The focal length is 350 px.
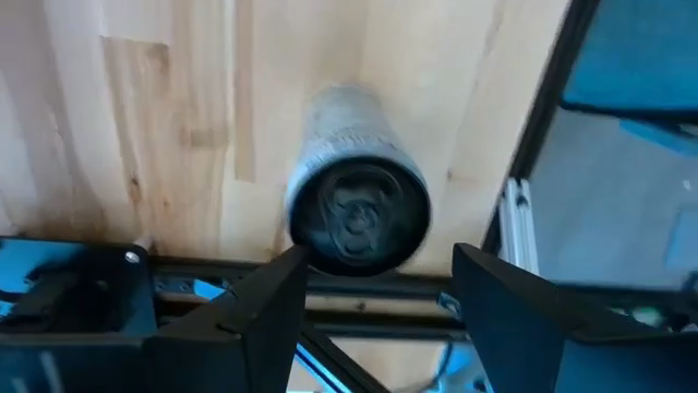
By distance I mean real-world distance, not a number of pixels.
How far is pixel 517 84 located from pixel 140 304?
364 millimetres

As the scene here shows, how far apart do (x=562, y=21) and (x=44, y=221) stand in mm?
437

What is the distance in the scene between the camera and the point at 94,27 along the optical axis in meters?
0.23

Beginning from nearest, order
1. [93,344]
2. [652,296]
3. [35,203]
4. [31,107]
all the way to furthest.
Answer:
[93,344]
[31,107]
[35,203]
[652,296]

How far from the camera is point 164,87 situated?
0.25 metres

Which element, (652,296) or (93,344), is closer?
(93,344)

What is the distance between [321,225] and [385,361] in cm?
32.7

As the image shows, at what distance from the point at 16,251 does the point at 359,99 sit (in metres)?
0.30

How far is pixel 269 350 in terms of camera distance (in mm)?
71

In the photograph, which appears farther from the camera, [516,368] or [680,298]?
[680,298]

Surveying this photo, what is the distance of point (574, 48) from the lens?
256mm

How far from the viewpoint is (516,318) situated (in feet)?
0.24

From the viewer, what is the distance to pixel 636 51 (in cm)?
43.0

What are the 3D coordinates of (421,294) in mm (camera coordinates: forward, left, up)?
(336, -67, -90)

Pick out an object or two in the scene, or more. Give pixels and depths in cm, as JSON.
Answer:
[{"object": "grey canned beverage", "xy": [357, 213], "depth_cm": 13.1}]

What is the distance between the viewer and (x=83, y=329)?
0.26 metres

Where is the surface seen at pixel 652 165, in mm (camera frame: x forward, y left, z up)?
(1039, -896, 102)

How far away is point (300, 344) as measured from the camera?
25.6cm
